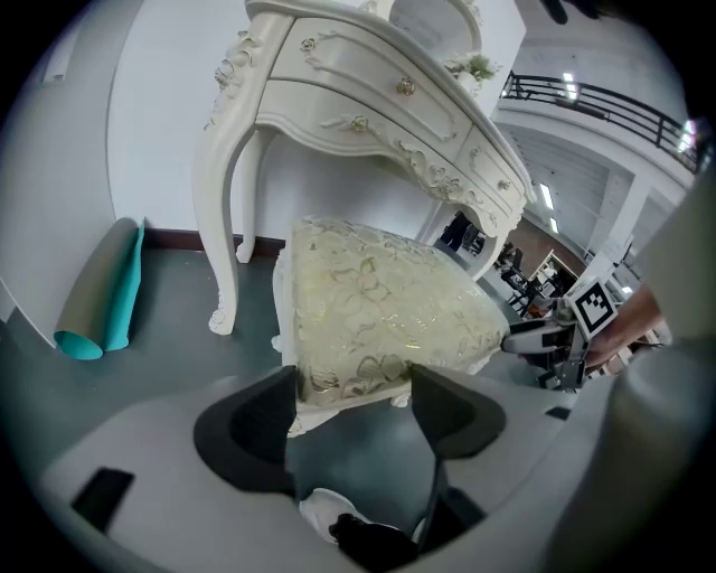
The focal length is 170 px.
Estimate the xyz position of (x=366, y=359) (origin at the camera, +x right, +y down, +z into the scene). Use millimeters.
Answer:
(5, 40, 89)

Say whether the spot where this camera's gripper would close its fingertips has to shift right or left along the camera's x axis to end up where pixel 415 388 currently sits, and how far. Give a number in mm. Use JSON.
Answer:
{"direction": "right", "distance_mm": 24}

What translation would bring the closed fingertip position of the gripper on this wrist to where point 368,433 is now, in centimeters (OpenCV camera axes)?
(2.8, 39.8, 31.4)

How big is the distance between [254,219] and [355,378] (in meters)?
0.730

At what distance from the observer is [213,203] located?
0.220 m

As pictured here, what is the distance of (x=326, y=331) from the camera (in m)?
0.094

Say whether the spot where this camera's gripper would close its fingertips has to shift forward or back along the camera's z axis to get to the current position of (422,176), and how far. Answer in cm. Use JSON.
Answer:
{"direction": "forward", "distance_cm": 20.7}

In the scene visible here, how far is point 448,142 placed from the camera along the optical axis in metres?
0.277

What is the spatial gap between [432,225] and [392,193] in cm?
31.1

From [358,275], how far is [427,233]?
0.948 metres

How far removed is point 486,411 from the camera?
0.040m

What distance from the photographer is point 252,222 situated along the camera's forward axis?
58.8 cm

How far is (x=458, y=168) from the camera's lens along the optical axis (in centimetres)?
32.4

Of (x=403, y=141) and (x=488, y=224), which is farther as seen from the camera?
(x=488, y=224)

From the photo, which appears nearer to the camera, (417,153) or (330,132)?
(330,132)

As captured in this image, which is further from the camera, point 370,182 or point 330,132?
point 370,182

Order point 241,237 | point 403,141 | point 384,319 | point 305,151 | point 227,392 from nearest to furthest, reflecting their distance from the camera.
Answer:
point 227,392
point 384,319
point 403,141
point 305,151
point 241,237

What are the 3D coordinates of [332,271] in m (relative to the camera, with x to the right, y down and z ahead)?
(-0.017, -0.011, 0.120)

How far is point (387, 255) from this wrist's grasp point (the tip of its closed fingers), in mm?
91

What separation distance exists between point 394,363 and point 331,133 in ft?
1.025

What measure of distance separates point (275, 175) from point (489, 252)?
922 mm

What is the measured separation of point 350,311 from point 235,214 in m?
0.789

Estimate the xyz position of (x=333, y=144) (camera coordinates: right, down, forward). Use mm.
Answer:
(-37, -228, 223)

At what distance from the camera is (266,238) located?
0.722 meters

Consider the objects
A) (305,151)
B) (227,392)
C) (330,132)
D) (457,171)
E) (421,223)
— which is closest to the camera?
(227,392)

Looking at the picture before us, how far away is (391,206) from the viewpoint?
804 millimetres

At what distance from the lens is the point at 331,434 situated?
394 millimetres
